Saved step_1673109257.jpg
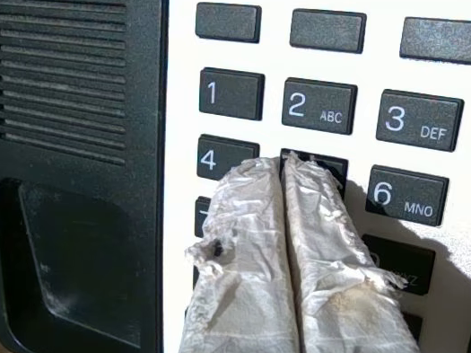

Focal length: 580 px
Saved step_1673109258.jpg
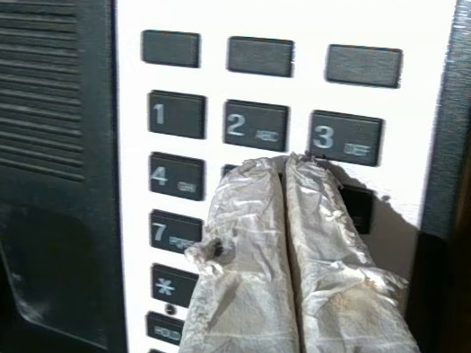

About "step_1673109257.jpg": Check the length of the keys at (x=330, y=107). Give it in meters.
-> 0.015 metres
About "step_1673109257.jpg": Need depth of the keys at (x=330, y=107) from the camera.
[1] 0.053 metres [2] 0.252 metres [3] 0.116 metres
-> 3
